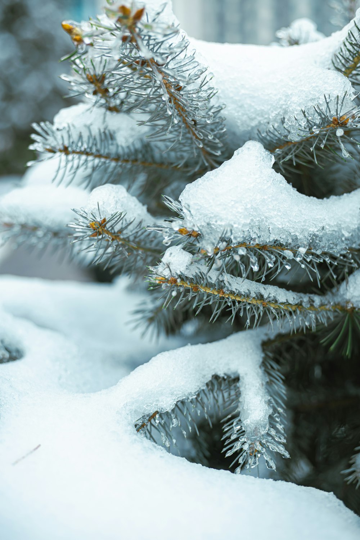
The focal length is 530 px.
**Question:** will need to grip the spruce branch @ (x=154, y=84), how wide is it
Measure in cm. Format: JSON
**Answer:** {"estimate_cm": 7.1}

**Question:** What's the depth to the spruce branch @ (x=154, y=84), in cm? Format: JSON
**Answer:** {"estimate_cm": 38.5}

